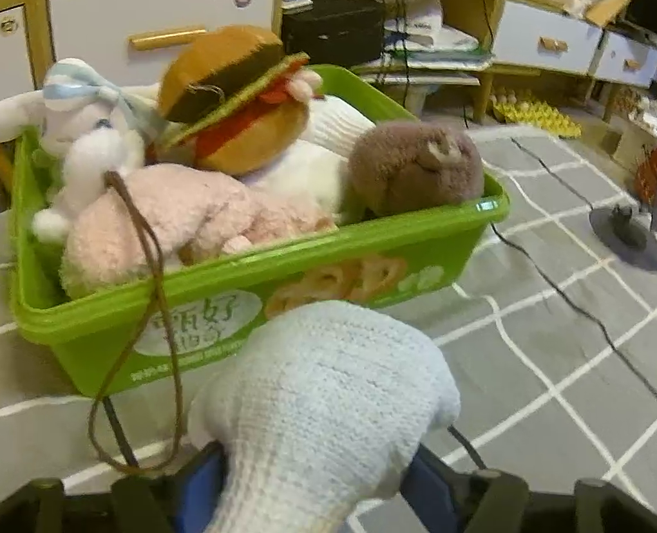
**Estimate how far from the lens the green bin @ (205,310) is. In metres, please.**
Roughly 0.193m.

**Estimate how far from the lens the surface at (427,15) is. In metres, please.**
Roughly 0.936m.

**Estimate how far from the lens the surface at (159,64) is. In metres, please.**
Roughly 0.682m.

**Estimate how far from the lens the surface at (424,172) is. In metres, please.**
Roughly 0.223m.

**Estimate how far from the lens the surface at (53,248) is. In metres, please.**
Roughly 0.200m.

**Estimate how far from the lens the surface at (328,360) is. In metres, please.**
Roughly 0.127m.

